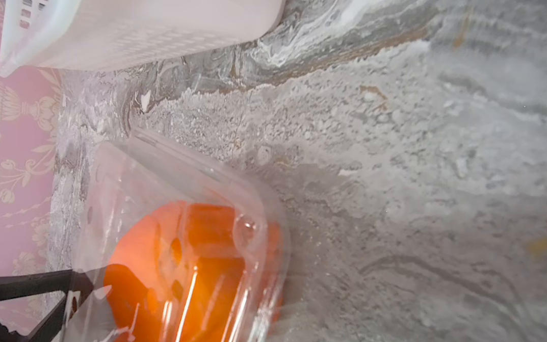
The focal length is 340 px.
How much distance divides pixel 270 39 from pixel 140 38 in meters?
0.071

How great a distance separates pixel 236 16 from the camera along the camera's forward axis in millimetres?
169

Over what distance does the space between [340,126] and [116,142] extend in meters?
0.242

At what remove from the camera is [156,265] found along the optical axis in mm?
128

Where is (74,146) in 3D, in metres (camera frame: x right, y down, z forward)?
(-0.302, -0.035, 0.490)

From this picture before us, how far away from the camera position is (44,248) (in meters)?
0.589

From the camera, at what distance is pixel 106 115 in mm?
392

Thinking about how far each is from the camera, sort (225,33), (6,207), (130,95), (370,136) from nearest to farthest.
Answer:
(370,136) → (225,33) → (130,95) → (6,207)

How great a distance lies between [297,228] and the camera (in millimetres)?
163

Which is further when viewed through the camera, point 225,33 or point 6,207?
point 6,207

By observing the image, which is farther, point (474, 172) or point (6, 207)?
point (6, 207)

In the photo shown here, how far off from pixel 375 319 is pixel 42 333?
0.608 feet

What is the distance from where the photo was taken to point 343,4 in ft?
0.551

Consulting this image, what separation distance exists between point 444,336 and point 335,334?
1.61 inches

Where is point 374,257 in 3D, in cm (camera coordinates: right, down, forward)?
(3.8, 3.1, 13.4)

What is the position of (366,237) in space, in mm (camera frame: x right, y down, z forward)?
(35, 25, 138)

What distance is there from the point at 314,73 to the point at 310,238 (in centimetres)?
7.2

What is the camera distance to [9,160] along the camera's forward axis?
575 mm

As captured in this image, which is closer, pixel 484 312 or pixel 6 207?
pixel 484 312

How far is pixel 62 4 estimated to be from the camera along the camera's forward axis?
0.106 metres

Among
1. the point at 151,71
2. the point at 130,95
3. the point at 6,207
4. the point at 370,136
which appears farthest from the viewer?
the point at 6,207

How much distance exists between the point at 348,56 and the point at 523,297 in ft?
0.344

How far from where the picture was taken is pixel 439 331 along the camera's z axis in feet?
0.374
